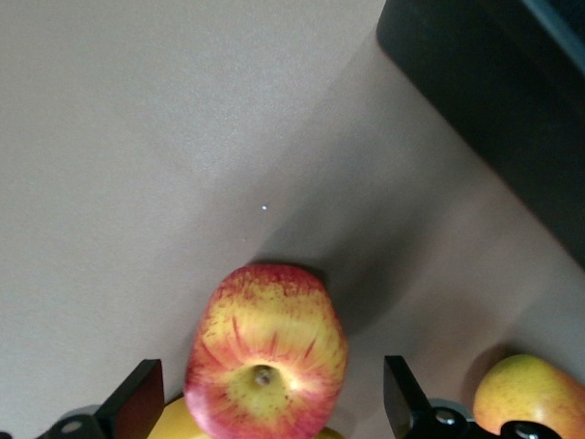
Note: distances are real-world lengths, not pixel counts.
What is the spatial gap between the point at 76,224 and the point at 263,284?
10.6cm

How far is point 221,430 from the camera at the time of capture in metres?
0.141

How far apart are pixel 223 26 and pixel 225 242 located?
0.107 m

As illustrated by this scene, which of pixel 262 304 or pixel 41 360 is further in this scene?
pixel 41 360

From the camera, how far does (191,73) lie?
0.186 m

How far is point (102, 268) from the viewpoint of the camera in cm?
19.5

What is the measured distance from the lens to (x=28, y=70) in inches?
7.23

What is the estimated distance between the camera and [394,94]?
7.49 inches

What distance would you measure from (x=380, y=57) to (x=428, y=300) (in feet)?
0.428

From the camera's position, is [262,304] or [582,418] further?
[582,418]

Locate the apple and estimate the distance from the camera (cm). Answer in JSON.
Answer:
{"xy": [265, 337], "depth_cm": 13.7}

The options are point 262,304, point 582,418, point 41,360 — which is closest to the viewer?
point 262,304

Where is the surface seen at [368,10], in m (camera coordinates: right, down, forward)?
(0.038, -0.104, 0.185)

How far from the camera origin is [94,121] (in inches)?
7.37

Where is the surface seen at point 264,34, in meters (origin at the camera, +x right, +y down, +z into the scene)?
(-0.014, -0.091, 0.185)

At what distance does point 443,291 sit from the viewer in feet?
0.663

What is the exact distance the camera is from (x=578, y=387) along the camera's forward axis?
176 mm

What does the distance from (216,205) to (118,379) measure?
0.110 meters
